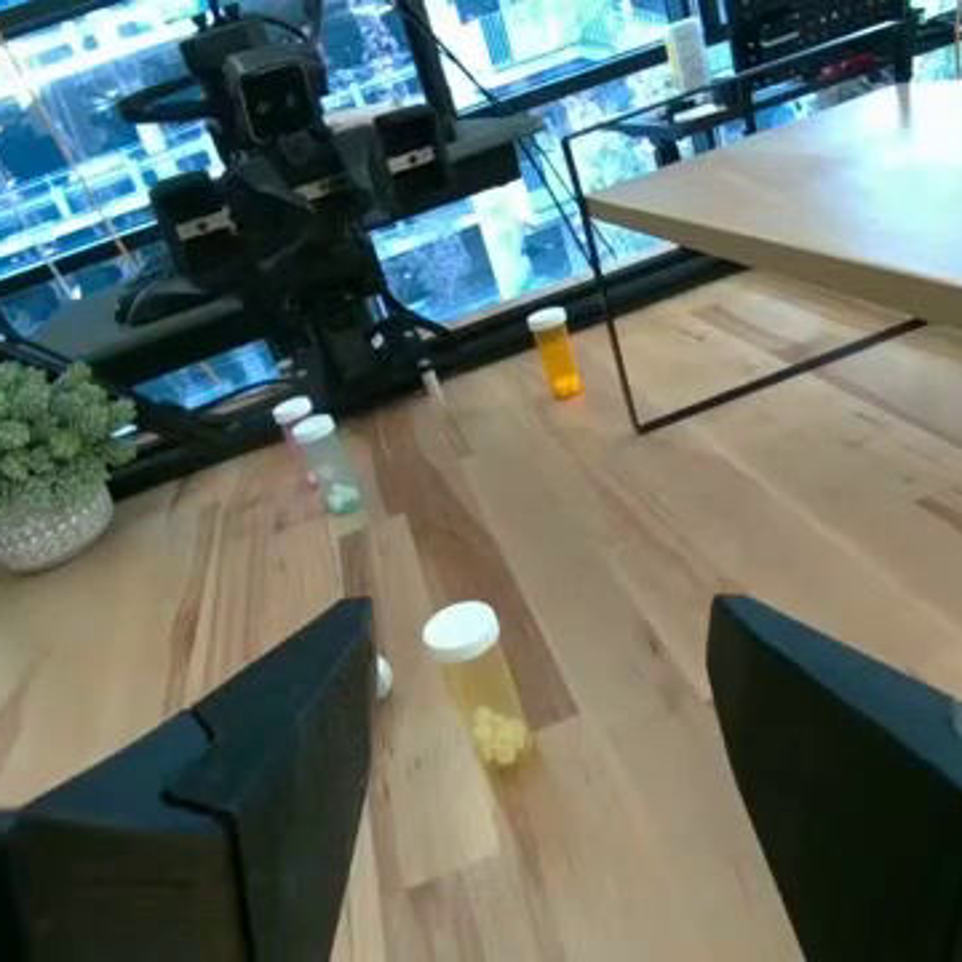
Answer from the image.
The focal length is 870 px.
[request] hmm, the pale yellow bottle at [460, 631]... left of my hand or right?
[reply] Left.
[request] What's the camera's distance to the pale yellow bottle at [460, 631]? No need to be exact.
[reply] 12 inches.
